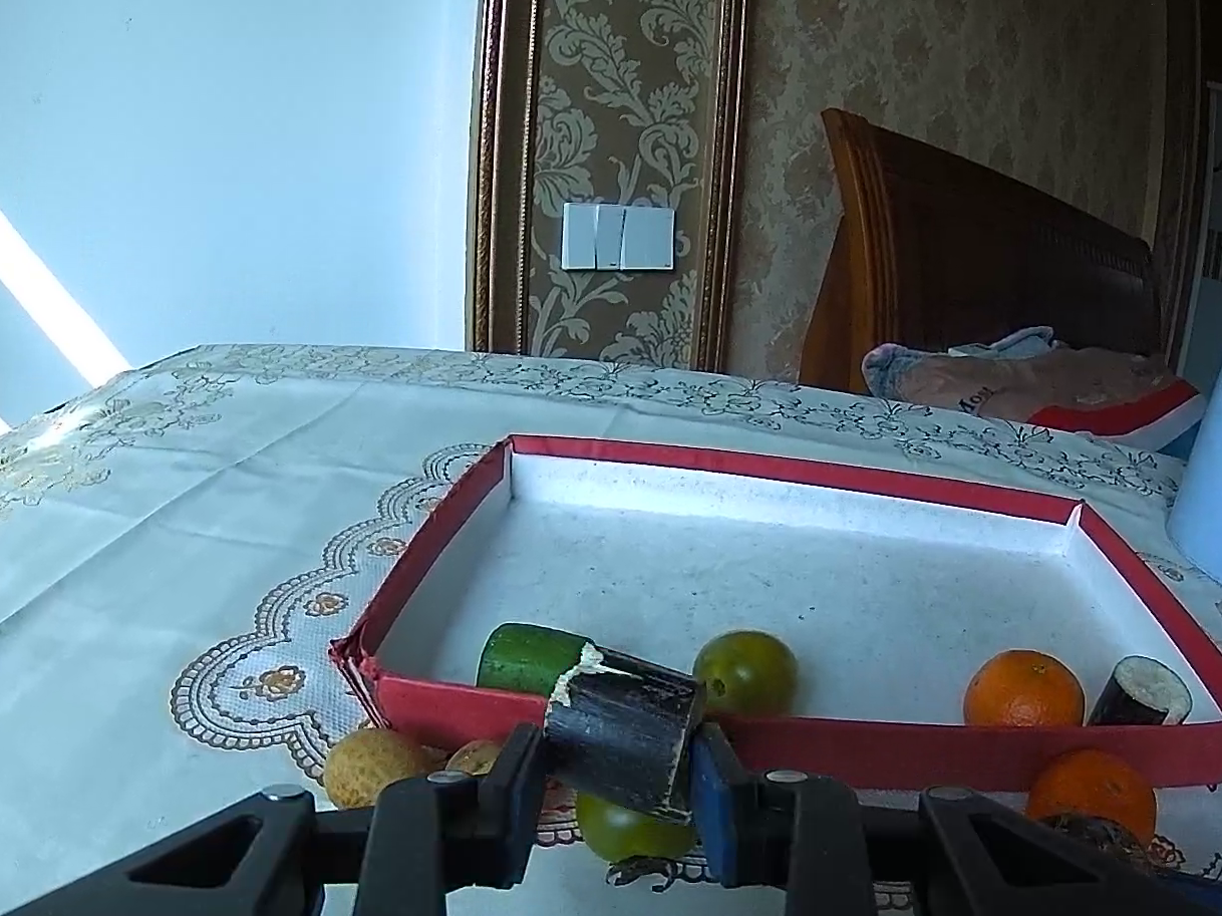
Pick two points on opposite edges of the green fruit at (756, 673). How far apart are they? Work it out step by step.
True size ≈ 3.3 cm
Edge pixels: (693, 670), (796, 675)
Size in the image = √((796 - 693)² + (675 - 670)²) = 103 px
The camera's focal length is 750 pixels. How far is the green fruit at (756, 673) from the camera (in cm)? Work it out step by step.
Depth = focal length · true size / size in the image = 750 · 3.3 / 103 = 24.0 cm
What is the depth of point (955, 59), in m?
1.214
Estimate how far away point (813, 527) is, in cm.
37.3
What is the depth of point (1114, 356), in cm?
151.1
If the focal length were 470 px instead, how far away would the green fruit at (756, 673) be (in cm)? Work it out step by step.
Depth = focal length · true size / size in the image = 470 · 3.3 / 103 = 15.1 cm
